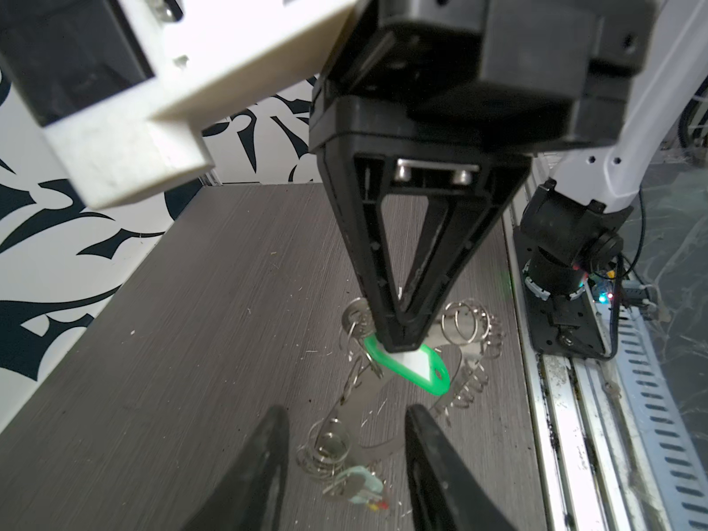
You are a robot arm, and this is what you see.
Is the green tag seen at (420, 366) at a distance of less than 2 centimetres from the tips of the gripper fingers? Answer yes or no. no
